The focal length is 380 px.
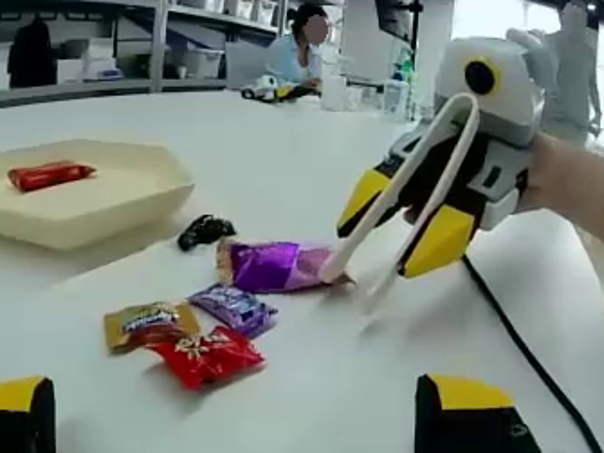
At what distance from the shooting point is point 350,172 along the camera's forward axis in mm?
515

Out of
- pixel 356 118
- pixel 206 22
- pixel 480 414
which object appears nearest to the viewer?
pixel 480 414

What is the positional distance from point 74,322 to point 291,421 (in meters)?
0.115

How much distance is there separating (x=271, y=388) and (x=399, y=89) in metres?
1.259

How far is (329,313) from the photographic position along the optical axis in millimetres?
213

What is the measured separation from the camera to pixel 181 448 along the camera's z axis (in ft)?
0.382

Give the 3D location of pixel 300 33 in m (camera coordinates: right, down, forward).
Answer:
(0.026, -1.161, 2.108)

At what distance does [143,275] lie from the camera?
21.3cm

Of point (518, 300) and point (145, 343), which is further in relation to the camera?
point (518, 300)

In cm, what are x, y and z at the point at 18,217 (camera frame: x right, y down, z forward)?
(-17.4, -0.5, 18.9)

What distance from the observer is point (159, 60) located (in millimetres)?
2362

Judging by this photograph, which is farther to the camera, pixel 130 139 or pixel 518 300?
pixel 130 139

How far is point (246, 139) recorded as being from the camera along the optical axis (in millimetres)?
619

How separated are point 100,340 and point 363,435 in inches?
4.93

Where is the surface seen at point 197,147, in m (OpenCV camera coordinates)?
(-0.148, -0.114, 0.523)

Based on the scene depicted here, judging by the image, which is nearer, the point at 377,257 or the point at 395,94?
the point at 377,257

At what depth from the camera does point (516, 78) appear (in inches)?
7.99

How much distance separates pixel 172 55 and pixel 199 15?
1.343ft

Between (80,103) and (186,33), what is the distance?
2.504 meters

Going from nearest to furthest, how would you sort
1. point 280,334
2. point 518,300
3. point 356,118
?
point 280,334, point 518,300, point 356,118

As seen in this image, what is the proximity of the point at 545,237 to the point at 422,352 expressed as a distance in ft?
1.077

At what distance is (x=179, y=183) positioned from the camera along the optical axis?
0.307 metres

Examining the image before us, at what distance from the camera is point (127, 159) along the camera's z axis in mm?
361
